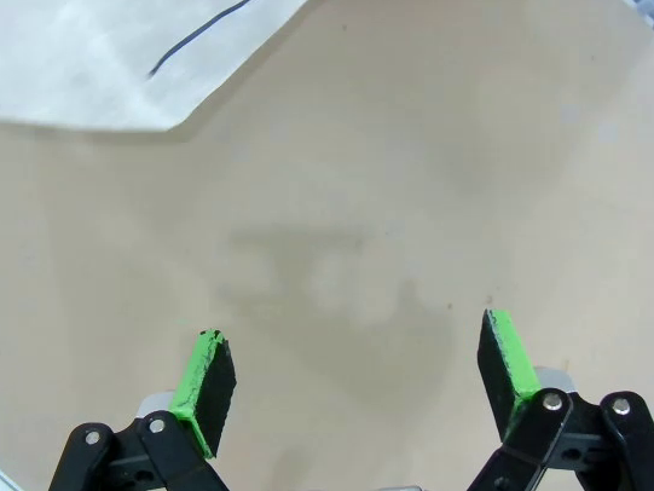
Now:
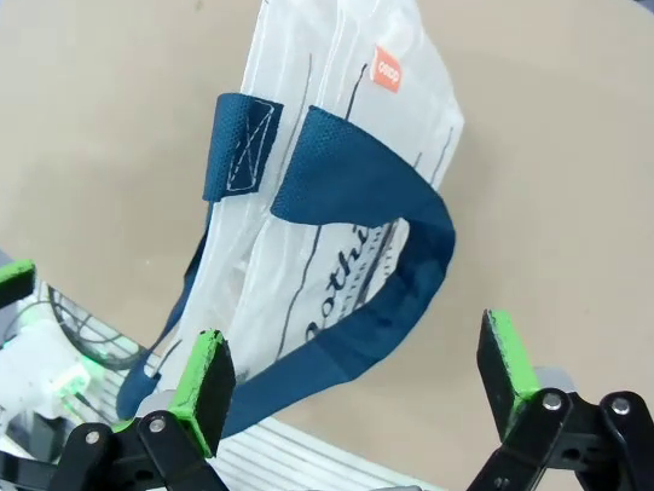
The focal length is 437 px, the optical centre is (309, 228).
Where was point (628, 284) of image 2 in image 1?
[536, 266]
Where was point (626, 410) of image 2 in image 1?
on the gripper
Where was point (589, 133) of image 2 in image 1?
[470, 33]
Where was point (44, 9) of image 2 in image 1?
out of view
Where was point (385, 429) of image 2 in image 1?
hidden
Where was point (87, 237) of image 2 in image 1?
out of view
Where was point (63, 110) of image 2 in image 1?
out of view
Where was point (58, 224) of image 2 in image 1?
out of view
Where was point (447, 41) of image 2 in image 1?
out of view
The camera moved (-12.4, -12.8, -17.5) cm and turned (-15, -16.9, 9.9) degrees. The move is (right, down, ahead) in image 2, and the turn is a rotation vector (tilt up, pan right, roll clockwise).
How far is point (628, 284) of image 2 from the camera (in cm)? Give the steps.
Match in image 1: (536, 266)
Lens distortion: too large to triangulate
Estimated depth ≈ 37.4 cm
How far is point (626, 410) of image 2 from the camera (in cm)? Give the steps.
Match in image 1: it moves with the camera, so can't triangulate
Estimated depth ≈ 7.5 cm
